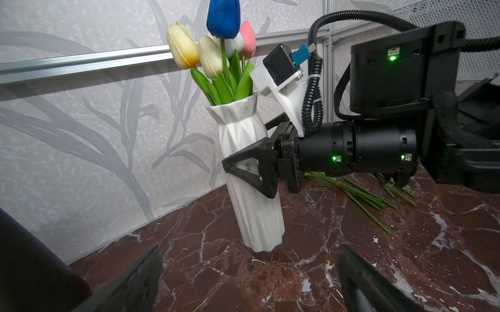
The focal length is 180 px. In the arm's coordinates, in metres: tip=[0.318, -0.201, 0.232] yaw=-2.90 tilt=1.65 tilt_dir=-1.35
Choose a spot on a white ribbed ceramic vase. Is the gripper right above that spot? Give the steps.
White ribbed ceramic vase: at (240, 126)
Where the gripper would land: below the picture
Error right in the picture ≈ -0.002 m
Error up in the picture ≈ 0.150 m
Picture right, in the arm's axes = (cos(yaw), sin(yaw)) = (cos(-2.90), sin(-2.90)) = (-0.971, -0.239)
Picture up, in the arm's axes = (-sin(yaw), cos(yaw)) = (0.239, -0.971)
Move = error right · picture right + error up · picture up = -0.002 · (-0.971, -0.239) + 0.150 · (0.239, -0.971) = (0.038, -0.145) m
Target = tip + move = (0.318, -0.201) + (0.038, -0.145) = (0.356, -0.346) m
Length of the move = √(0.038² + (-0.145)²) = 0.150 m
Lined up (within 0.02 m)? 0.150 ≥ 0.02, so no
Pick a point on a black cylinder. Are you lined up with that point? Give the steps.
Black cylinder: at (49, 290)
Where the gripper would land: below the picture
Error right in the picture ≈ -0.350 m
Error up in the picture ≈ 0.118 m
Picture right, in the arm's axes = (cos(yaw), sin(yaw)) = (cos(-2.90), sin(-2.90)) = (-0.971, -0.239)
Picture up, in the arm's axes = (-sin(yaw), cos(yaw)) = (0.239, -0.971)
Move = error right · picture right + error up · picture up = -0.350 · (-0.971, -0.239) + 0.118 · (0.239, -0.971) = (0.368, -0.031) m
Target = tip + move = (0.318, -0.201) + (0.368, -0.031) = (0.686, -0.232) m
Length of the move = √(0.368² + (-0.031)²) = 0.369 m
Lined up (within 0.02 m)? 0.369 ≥ 0.02, so no
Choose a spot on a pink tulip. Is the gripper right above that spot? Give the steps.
Pink tulip: at (247, 33)
Where the gripper would land: below the picture
Error right in the picture ≈ 0.027 m
Error up in the picture ≈ 0.198 m
Picture right, in the arm's axes = (cos(yaw), sin(yaw)) = (cos(-2.90), sin(-2.90)) = (-0.971, -0.239)
Picture up, in the arm's axes = (-sin(yaw), cos(yaw)) = (0.239, -0.971)
Move = error right · picture right + error up · picture up = 0.027 · (-0.971, -0.239) + 0.198 · (0.239, -0.971) = (0.021, -0.199) m
Target = tip + move = (0.318, -0.201) + (0.021, -0.199) = (0.339, -0.400) m
Length of the move = √(0.021² + (-0.199)²) = 0.200 m
Lined up (within 0.02 m)? 0.200 ≥ 0.02, so no
